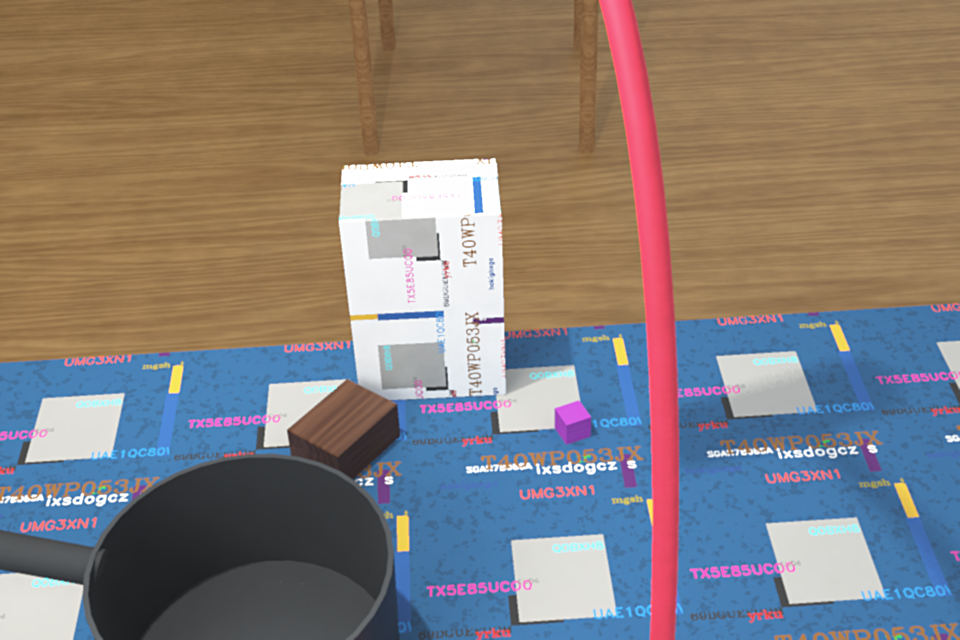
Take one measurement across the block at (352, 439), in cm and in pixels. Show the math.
Physical size: about 5.5 cm
Edge pixels: (319, 402), (371, 461)
Size in pixels = sqrt((371 - 319)^2 + (461 - 402)^2) = 79 px
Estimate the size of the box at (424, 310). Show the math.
Physical size: about 17.2 cm
Edge pixels: (417, 163), (429, 397)
Size in pixels = sqrt((429 - 417)^2 + (397 - 163)^2) = 234 px
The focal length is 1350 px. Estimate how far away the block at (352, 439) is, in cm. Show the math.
Distance from the camera = focal length * physical size / size in pixels = 1350 * 5.5 / 79 = 94.0 cm
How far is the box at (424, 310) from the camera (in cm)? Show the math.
Distance from the camera = focal length * physical size / size in pixels = 1350 * 17.2 / 234 = 99.2 cm
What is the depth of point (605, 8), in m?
0.52
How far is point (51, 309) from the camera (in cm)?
207.6
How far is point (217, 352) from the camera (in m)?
1.03
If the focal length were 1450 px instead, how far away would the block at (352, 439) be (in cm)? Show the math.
Distance from the camera = focal length * physical size / size in pixels = 1450 * 5.5 / 79 = 100.9 cm
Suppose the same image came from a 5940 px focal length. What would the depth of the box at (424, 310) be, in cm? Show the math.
Distance from the camera = focal length * physical size / size in pixels = 5940 * 17.2 / 234 = 436.6 cm
